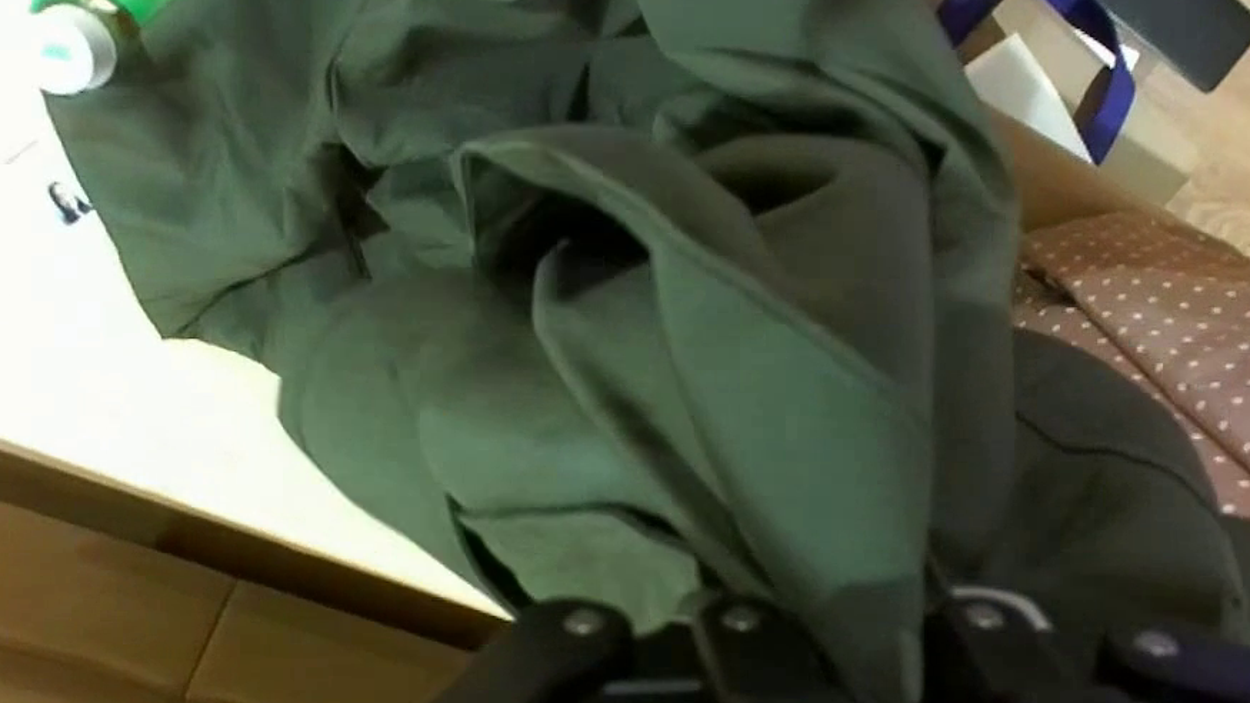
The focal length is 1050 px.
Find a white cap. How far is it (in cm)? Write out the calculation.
Pixel: (73, 42)
Endpoints: (36, 52), (116, 44)
Span in pixels = √((116 − 36)² + (52 − 44)²) = 80 px
Real span ≈ 3.4 cm
Distance from the camera = focal length × real span / span in pixels = 1050 × 3.4 / 80 = 44.6 cm
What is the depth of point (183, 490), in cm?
74.2
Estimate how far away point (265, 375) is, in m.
0.709
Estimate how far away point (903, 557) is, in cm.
13.1
